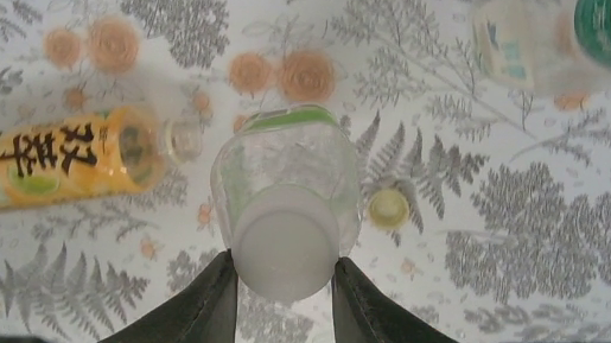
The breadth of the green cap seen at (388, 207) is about 1.2 inches.
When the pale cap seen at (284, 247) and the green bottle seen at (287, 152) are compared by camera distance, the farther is the green bottle.
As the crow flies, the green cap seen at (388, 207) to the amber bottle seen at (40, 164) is 9.7 inches.
